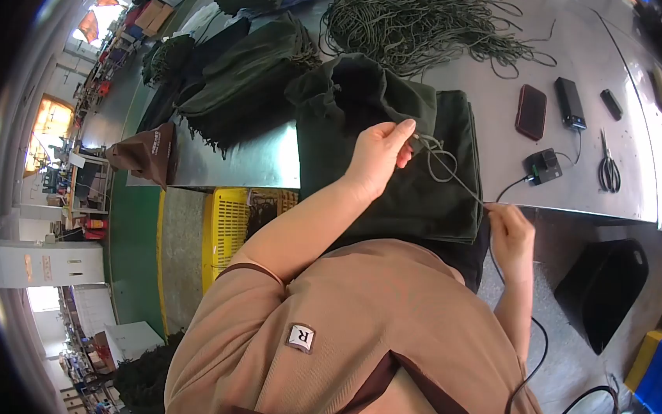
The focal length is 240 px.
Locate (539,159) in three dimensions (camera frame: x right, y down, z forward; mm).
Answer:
(450, -109, 368)

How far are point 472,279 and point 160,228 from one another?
2190mm

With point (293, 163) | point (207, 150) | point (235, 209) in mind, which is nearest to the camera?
point (293, 163)

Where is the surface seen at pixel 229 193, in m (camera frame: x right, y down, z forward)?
(-0.509, -0.068, 1.118)

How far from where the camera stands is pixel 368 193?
32.0 cm

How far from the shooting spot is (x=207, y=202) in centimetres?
145.0

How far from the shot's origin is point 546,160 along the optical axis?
359mm

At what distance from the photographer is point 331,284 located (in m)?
0.265

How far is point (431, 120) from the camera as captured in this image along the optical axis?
33.8 cm

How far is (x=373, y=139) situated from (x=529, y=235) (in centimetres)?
26.6

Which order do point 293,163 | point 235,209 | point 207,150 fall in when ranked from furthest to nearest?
1. point 235,209
2. point 207,150
3. point 293,163

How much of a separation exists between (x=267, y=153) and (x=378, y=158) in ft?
1.346

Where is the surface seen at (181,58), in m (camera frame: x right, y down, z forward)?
(-0.742, -0.711, 0.820)

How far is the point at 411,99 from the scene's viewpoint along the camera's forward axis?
35.8cm

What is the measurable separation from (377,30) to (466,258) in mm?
637

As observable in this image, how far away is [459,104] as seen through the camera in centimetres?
39.2

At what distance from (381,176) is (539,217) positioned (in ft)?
3.498

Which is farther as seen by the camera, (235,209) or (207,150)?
(235,209)

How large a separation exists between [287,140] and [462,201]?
449 millimetres

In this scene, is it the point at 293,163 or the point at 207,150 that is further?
the point at 207,150

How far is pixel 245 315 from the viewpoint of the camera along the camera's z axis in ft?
0.684

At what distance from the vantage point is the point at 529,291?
26.4cm
